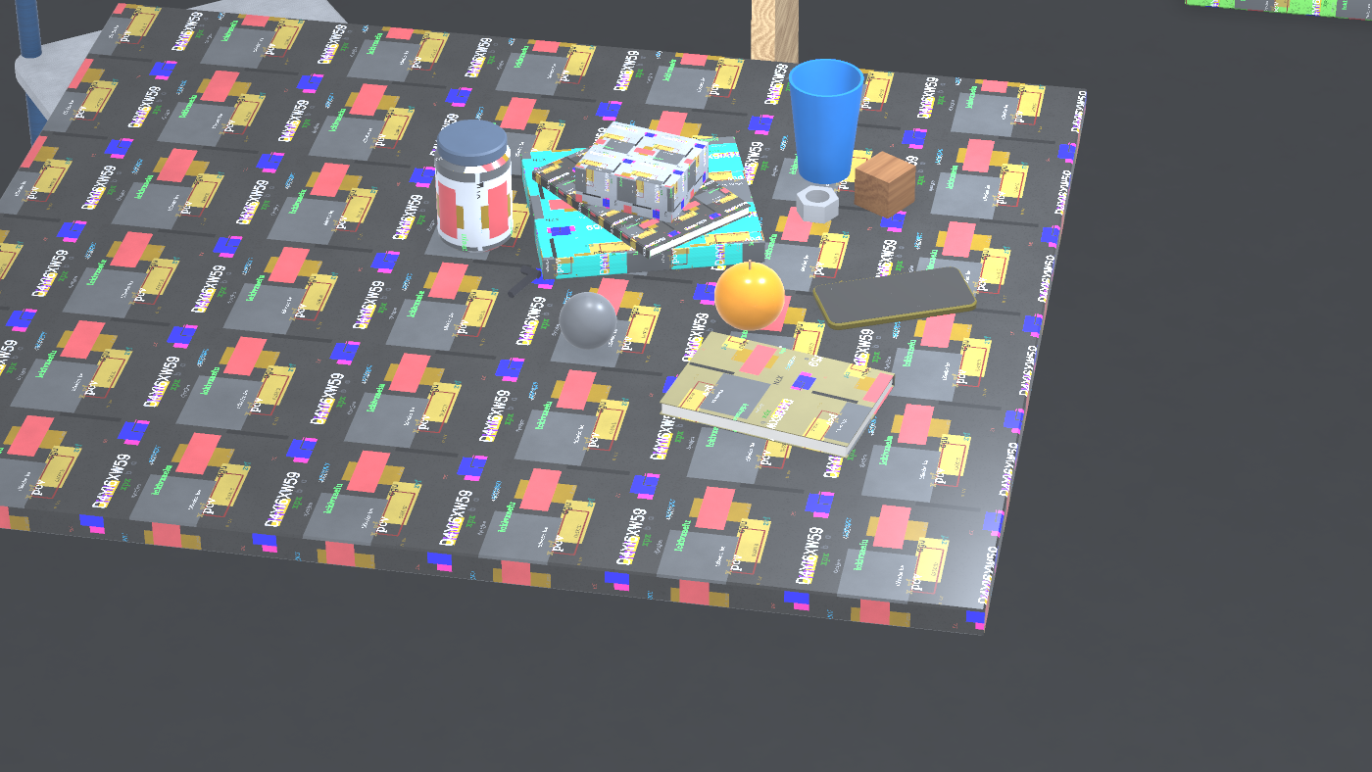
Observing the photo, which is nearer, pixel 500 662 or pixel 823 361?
pixel 823 361

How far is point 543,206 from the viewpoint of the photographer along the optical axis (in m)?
4.12

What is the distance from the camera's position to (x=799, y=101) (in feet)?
13.62

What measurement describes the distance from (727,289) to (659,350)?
9.0 cm

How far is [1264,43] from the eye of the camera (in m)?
6.29

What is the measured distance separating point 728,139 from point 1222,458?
1.39 meters

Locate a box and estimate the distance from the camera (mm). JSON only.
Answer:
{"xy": [642, 171], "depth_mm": 4074}

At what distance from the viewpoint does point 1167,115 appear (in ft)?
20.07

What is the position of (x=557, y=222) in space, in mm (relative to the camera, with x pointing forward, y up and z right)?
(4098, 166, -131)

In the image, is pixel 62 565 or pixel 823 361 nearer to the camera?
pixel 823 361

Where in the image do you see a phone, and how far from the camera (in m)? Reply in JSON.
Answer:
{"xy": [894, 298], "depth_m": 4.012}

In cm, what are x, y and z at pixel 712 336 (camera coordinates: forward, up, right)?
(394.7, 4.9, 2.6)

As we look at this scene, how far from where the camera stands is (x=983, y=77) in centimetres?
621.1

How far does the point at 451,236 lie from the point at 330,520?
0.47m

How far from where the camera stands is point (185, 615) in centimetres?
511.5

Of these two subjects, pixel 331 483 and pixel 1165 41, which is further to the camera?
pixel 1165 41

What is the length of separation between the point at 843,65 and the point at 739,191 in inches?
7.00

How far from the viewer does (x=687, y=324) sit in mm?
3990

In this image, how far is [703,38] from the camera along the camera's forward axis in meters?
6.31
